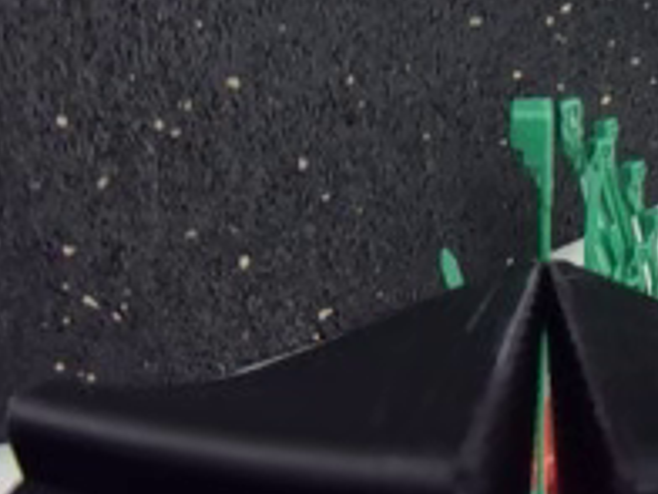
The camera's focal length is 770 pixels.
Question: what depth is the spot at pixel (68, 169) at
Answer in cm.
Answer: Roughly 29.0 cm.

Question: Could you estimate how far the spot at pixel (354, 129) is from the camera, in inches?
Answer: Roughly 12.5 in.

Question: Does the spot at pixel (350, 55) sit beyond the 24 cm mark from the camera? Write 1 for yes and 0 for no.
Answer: 1

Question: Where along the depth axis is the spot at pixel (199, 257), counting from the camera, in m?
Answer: Roughly 0.300 m.

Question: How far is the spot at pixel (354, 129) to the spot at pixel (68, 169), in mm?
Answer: Roughly 120 mm.

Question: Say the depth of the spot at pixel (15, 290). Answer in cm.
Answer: Roughly 28.2 cm.

